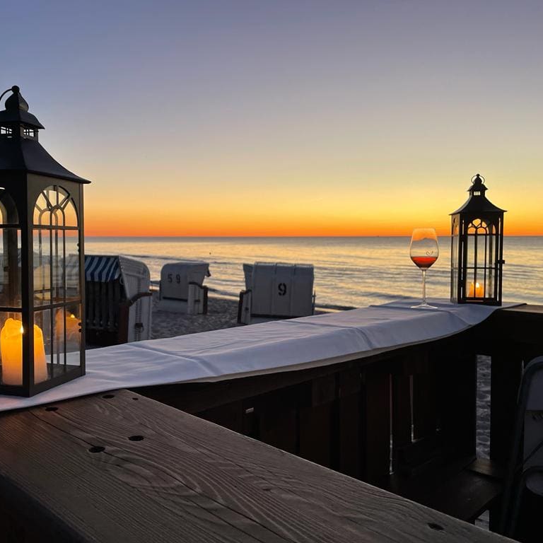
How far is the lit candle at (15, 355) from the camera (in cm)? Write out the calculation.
Edge pixels: (18, 319), (18, 385)
Real size: about 16.0 cm
Size in pixels = 385 - 319 = 66 px
Focal length: about 460 px
Distance from the camera = focal length * real size / size in pixels = 460 * 16.0 / 66 = 111.5 cm
